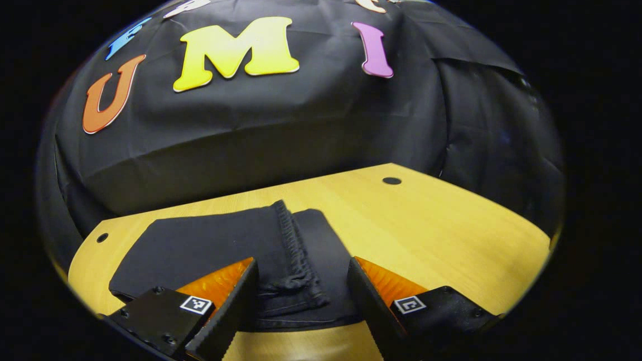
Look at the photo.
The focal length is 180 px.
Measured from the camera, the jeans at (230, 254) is 184 millimetres away.
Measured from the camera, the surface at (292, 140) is 470 millimetres away.
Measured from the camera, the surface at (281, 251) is 195 millimetres away.
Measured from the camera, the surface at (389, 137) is 606 millimetres away.
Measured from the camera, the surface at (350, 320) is 105 millimetres away.
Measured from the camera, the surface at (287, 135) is 458 millimetres away.
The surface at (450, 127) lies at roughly 663 millimetres from the camera.
